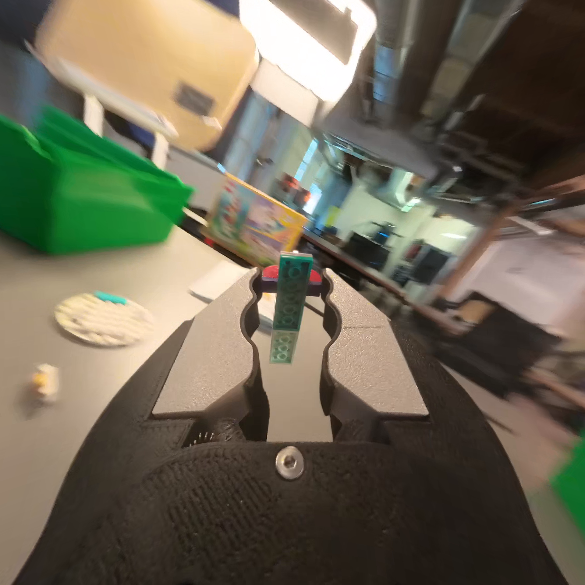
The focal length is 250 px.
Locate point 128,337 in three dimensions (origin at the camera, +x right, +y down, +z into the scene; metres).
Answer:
(-0.129, 0.035, 0.193)

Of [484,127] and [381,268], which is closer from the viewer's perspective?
[484,127]

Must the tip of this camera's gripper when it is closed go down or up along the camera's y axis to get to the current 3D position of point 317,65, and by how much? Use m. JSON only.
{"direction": "up", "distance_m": 0.430}

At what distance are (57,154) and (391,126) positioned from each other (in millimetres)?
5414

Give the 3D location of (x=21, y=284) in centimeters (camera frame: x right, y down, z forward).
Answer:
(-21.3, -0.7, 19.3)

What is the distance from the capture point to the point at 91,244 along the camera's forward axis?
27.6cm

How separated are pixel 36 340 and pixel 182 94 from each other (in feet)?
1.519

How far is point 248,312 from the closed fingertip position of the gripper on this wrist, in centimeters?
6.0

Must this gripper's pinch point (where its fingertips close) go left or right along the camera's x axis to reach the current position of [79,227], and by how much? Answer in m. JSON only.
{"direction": "left", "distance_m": 0.217}

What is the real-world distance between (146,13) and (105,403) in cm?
63.0

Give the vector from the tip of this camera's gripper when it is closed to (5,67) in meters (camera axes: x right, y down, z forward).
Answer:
(-2.093, -1.627, 1.634)

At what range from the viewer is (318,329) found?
0.407m

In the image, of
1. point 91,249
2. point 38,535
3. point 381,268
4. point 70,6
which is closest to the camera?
point 38,535

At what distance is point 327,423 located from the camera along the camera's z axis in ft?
0.737

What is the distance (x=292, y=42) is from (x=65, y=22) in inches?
15.41

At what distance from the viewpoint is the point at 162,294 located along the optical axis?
0.903 feet

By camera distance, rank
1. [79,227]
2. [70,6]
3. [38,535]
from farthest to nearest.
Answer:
[70,6] → [79,227] → [38,535]

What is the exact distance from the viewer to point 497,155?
3.908m

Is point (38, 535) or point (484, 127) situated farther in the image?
point (484, 127)

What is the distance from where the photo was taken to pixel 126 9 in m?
0.424

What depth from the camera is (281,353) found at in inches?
5.98

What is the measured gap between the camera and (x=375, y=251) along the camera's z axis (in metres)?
3.200

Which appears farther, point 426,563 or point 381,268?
point 381,268

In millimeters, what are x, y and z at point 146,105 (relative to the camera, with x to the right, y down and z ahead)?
(-254, -325, 426)

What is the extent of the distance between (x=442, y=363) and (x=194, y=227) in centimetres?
197.5

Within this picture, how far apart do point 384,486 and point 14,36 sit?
1.681 meters

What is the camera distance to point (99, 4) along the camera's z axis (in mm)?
423
